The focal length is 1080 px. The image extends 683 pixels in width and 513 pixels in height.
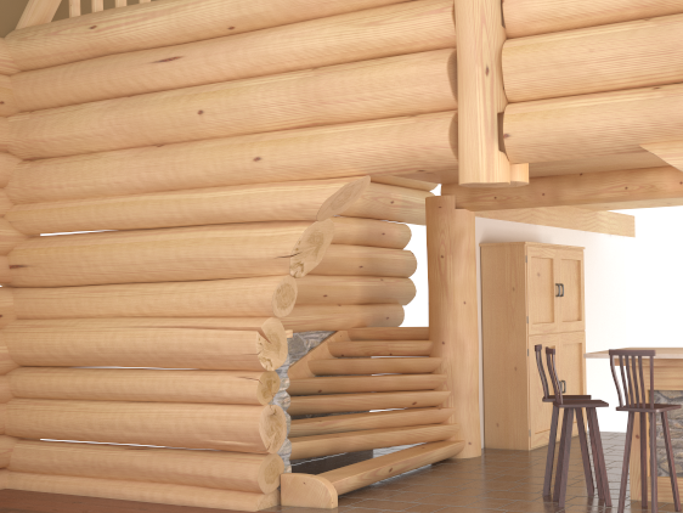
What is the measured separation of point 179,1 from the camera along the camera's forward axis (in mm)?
9783

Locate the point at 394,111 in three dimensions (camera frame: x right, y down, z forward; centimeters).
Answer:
(42, -114, 854)

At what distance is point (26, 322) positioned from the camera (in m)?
10.8

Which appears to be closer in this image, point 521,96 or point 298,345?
point 521,96

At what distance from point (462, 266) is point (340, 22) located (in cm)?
388

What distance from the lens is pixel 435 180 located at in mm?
11622

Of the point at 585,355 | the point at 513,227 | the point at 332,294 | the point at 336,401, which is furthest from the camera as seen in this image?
the point at 513,227

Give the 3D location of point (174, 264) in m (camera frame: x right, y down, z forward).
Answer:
(-1.47, 0.08, 9.76)

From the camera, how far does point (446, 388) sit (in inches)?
464

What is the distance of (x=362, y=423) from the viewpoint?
11.0 m

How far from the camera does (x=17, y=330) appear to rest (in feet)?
35.3

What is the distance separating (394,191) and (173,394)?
15.2 feet

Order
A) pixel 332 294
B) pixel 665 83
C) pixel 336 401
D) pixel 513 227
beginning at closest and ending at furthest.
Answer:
pixel 665 83, pixel 336 401, pixel 332 294, pixel 513 227

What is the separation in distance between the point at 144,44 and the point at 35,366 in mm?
3327

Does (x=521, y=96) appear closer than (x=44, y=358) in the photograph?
Yes

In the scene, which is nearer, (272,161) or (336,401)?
(272,161)

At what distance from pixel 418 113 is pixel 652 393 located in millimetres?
2845

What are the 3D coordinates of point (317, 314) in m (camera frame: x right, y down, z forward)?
(-0.26, 0.64, 11.94)

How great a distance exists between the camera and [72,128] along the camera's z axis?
10391 millimetres

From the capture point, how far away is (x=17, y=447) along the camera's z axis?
1081cm

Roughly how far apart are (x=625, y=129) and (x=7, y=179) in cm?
626

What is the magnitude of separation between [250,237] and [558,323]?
16.7 feet

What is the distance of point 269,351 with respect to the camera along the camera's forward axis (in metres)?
9.21
